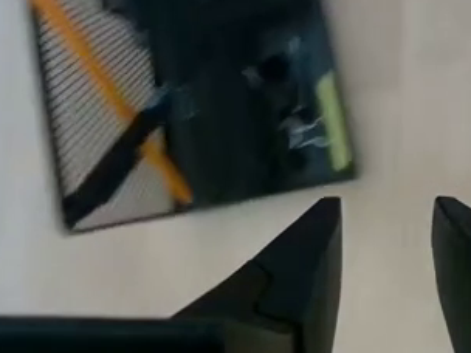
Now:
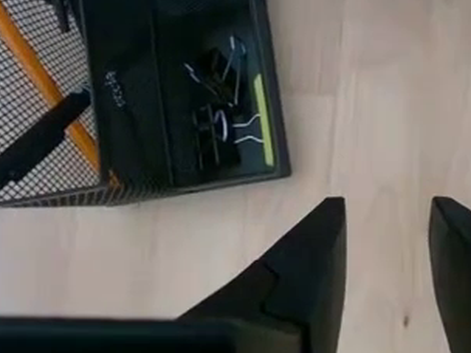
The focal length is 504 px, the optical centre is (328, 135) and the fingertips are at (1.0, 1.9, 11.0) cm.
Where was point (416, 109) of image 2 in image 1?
out of view
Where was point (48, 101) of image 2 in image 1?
[122, 120]
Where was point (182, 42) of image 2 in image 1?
[240, 47]
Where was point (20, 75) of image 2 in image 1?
[94, 95]
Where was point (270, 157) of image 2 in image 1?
[337, 160]
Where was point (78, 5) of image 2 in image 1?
[142, 21]
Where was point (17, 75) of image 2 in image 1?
[90, 95]
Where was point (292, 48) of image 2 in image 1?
[352, 47]
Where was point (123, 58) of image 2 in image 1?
[186, 68]
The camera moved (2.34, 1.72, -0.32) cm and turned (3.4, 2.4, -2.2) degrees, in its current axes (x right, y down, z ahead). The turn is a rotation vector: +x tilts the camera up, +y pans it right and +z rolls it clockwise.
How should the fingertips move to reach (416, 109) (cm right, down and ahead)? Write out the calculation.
Match in image 1: out of view, so can't triangulate
Depth ≈ 26.7 cm
Right of the camera = (x − centre x) × depth ÷ focal length = (416 − 328) × 26.7 ÷ 504 = 4.7 cm
Down from the camera = (y − centre y) × depth ÷ focal length = (109 − 135) × 26.7 ÷ 504 = -1.4 cm
From the fingertips = (right, down, depth) − fingertips = (4.7, -1.4, 26.7) − (1.0, 1.9, 11.0) = (3.7, -3.3, 15.7) cm
If I closed now, would that point be between the fingertips? no
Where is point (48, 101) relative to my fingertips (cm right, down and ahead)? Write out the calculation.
Match in image 1: (122, 120)
Lens distortion: small
Without the rotation = (122, 120) rotated by (-3.4, -2.4, 2.2) degrees = (97, 141)
Shift in x = 97 − 48 = 49 px
Pixels from centre = 97 − 328 = -231 px
Depth = (focal length × move right − pixels from centre × move ahead) ÷ shift = (504 × 2.34 − (-231) × (-0.32)) ÷ 49 = (1179.36 − 73.92) ÷ 49 = 1105.44 ÷ 49 = 22.6 cm
Right of the camera = (x − centre x) × depth ÷ focal length = (48 − 328) × 22.6 ÷ 504 = -12.6 cm
Down from the camera = (y − centre y) × depth ÷ focal length = (101 − 135) × 22.6 ÷ 504 = -1.5 cm
From the fingertips = (right, down, depth) − fingertips = (-12.6, -1.5, 22.6) − (1.0, 1.9, 11.0) = (-13.6, -3.4, 11.6) cm
If I closed now, would that point be between the fingertips? no
